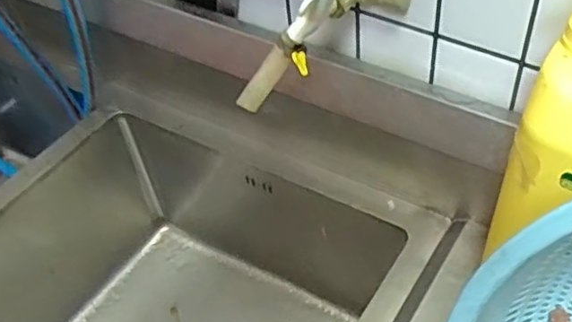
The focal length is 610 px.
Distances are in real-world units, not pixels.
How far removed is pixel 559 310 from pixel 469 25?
0.31 meters

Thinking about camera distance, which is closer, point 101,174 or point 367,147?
point 367,147

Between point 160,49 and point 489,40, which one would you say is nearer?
point 489,40

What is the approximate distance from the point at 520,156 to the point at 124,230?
80.0cm

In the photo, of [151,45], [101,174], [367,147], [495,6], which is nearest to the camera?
[495,6]

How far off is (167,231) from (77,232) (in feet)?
0.49

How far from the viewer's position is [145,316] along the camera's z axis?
40.98 inches

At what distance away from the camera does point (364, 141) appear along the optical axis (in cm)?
80.2

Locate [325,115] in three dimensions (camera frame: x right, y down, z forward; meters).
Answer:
(0.054, -0.058, 0.797)

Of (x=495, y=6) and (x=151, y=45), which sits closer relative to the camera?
(x=495, y=6)

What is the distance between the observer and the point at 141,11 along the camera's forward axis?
894 mm

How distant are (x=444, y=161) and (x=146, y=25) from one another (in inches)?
17.76

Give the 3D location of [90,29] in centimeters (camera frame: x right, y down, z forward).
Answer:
(-28.2, -19.0, 96.1)

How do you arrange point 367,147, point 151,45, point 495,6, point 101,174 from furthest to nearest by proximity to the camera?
point 101,174 > point 151,45 > point 367,147 > point 495,6

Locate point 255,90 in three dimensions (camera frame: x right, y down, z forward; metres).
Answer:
(-0.029, -0.073, 0.658)

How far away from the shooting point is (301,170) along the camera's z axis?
920mm

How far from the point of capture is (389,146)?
77.8 cm

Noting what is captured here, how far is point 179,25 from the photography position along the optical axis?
2.820 ft

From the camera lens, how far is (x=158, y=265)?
1099mm

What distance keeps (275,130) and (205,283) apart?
0.34 metres

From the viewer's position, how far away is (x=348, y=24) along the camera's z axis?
75.7 cm

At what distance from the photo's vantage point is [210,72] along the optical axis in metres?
0.89

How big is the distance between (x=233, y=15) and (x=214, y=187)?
1.089 ft
